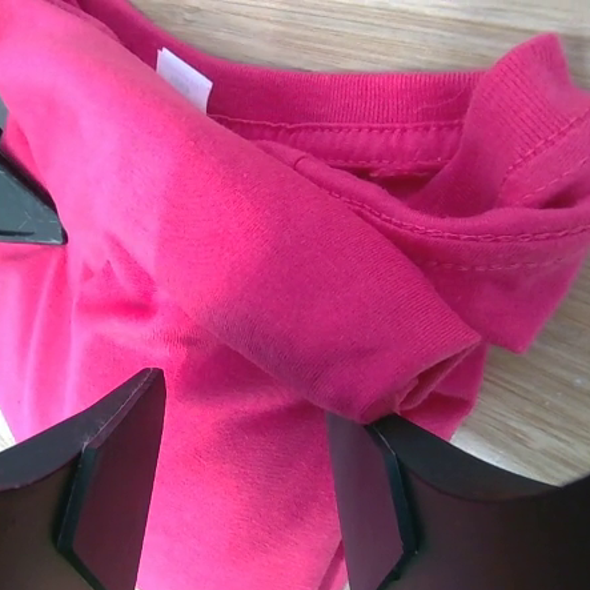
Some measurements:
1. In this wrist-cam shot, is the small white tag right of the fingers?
no
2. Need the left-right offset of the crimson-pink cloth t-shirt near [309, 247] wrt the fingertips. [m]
right 0.015
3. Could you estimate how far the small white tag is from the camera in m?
0.163
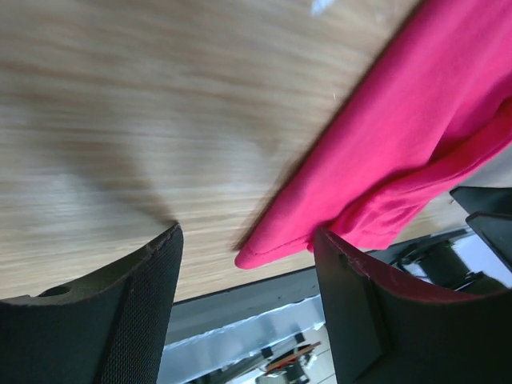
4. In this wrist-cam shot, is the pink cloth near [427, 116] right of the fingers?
yes
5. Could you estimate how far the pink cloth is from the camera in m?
0.151
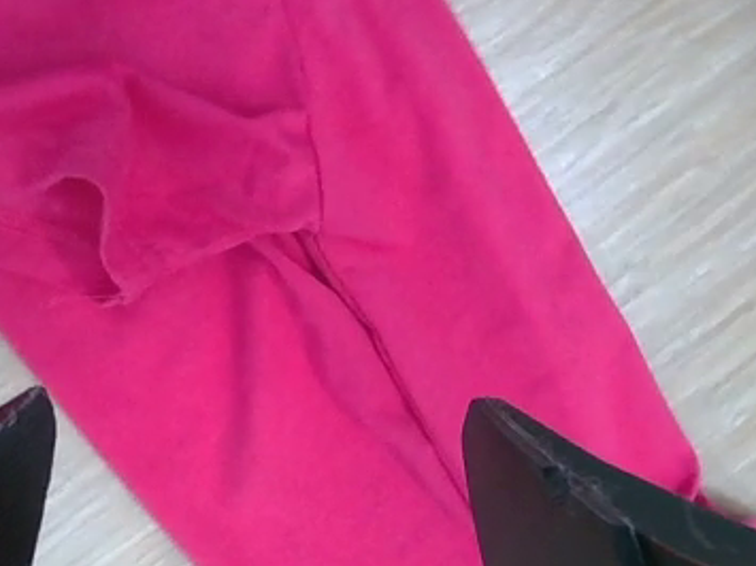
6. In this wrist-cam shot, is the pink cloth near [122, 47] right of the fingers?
no
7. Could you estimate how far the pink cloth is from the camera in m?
0.270
